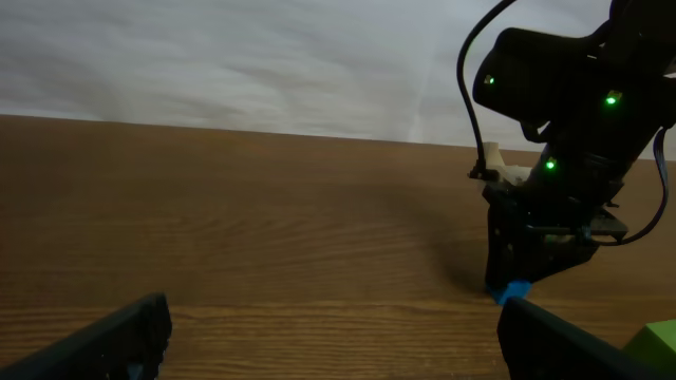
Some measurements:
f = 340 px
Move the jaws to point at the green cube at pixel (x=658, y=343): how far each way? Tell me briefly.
Just 20.1 cm to the right and 10.7 cm down.
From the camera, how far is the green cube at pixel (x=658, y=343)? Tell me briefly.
About 21.5 cm.
